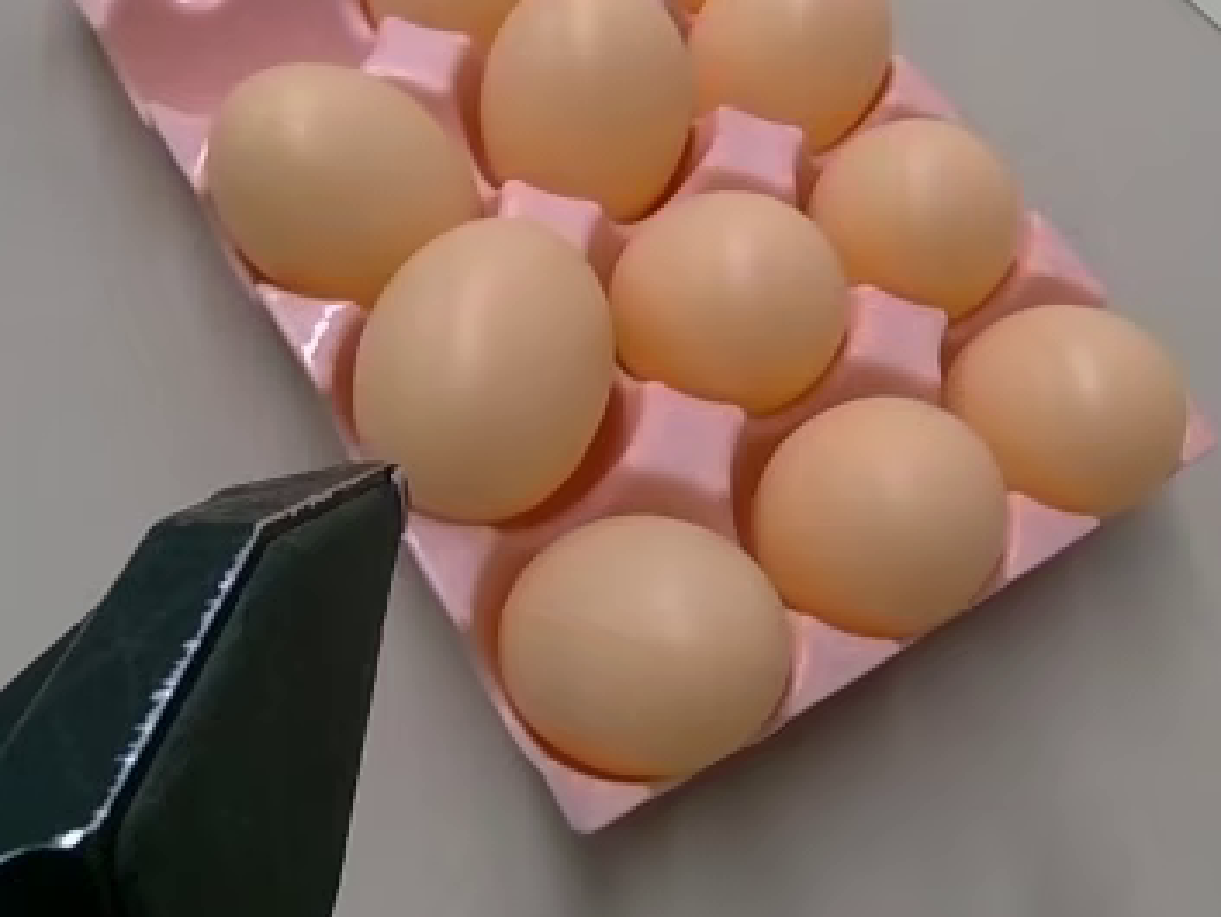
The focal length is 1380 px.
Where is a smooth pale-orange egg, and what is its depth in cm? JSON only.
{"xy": [880, 510], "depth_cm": 20.8}
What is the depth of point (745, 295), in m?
0.225
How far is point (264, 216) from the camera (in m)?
0.223
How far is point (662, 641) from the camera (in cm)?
19.0
